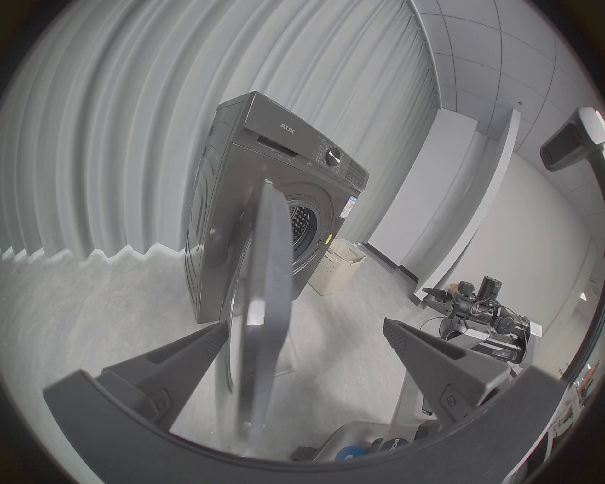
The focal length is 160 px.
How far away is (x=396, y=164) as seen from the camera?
1870 mm

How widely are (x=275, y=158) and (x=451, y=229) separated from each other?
114.06 inches

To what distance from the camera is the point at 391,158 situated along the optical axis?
5.630 ft

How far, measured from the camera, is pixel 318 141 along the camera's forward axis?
1.385ft

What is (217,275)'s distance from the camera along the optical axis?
1.623 ft

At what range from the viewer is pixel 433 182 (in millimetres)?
2054

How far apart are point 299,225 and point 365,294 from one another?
108.3cm

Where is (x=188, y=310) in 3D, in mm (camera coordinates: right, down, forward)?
(-520, 313, 619)

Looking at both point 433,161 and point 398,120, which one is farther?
point 433,161

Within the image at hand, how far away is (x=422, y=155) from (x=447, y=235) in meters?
1.34

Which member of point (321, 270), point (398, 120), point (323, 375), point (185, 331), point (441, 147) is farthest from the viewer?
point (441, 147)

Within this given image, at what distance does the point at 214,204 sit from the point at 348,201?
1.741 ft

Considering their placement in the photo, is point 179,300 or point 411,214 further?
point 411,214

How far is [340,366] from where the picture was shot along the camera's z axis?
2.319 feet

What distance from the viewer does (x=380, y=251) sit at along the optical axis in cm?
273.4

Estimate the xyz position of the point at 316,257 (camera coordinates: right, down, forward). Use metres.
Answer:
(0.070, 0.081, 0.819)

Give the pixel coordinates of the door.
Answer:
(261,302)

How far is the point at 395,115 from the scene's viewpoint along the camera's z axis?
4.215 ft
